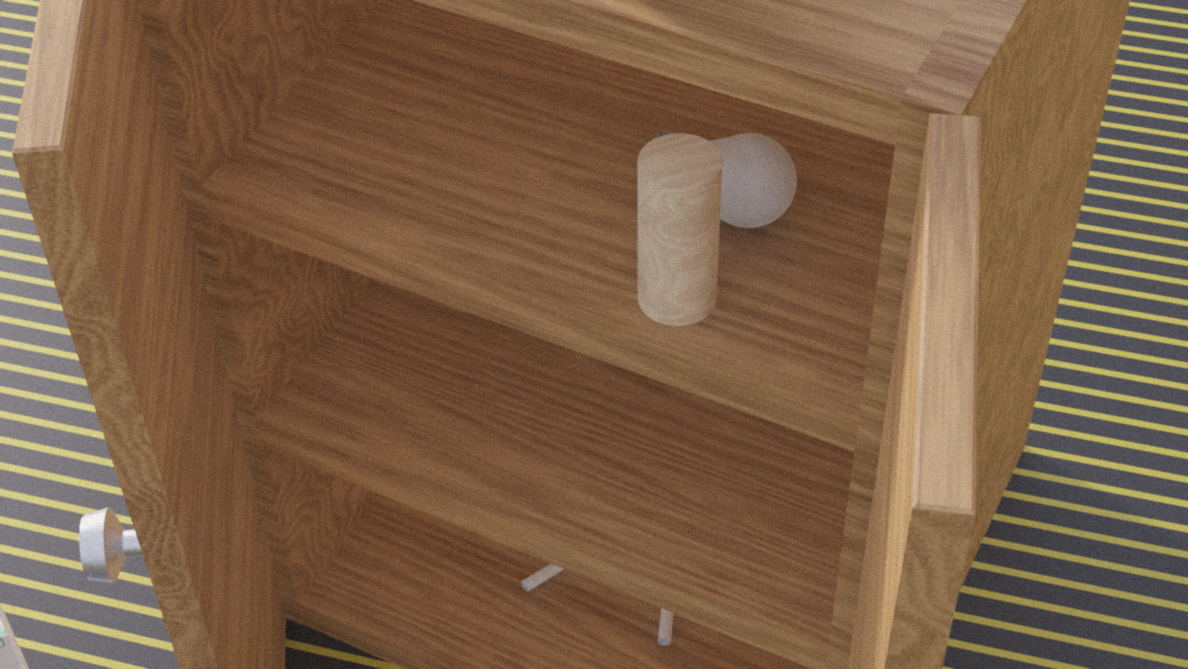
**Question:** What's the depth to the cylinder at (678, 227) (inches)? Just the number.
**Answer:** 24

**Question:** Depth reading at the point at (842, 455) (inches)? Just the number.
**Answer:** 30

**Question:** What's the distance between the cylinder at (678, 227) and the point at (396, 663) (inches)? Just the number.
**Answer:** 14

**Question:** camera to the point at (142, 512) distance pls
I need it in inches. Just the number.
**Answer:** 24

